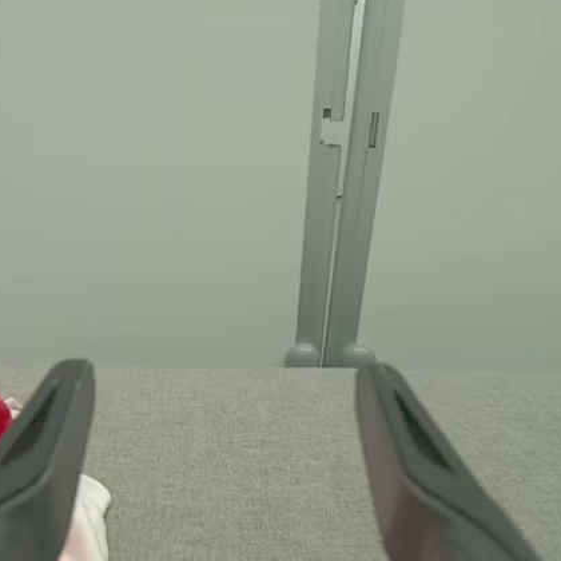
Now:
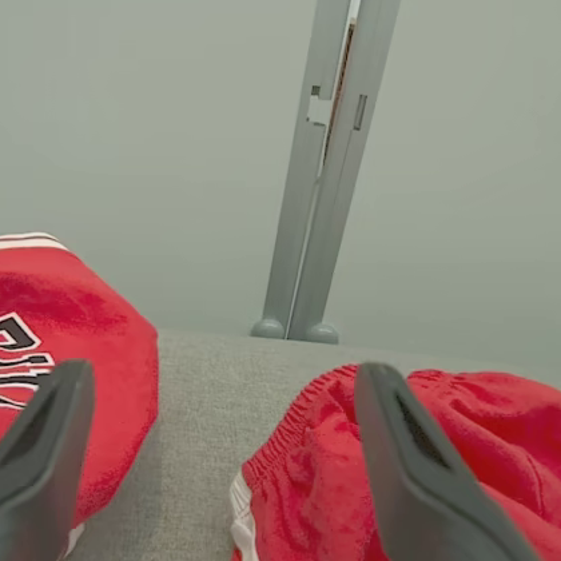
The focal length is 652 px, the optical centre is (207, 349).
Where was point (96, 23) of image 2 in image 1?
[104, 71]
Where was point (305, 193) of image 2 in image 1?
[325, 214]
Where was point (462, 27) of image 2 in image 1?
[469, 33]
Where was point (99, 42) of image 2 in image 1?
[108, 88]
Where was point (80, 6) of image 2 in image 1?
[87, 56]
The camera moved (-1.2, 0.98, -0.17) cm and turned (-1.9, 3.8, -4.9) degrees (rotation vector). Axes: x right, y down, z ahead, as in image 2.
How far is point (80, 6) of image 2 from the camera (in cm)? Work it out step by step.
Same point in image 1: (87, 56)
Lens distortion: small
With the camera's turn undone = (87, 56) rotated by (1.9, -3.8, 4.9) degrees = (67, 14)
Shift in x = 67 - 80 = -13 px
Pixels from centre = 67 - 207 = -140 px
Depth = (focal length × move right - pixels from centre × move ahead) / shift = (652 × (-1.2) - (-140) × (-0.17)) / (-13) = (-782.4 - 23.8) / (-13) = -806.2 / (-13) = 62.0 cm
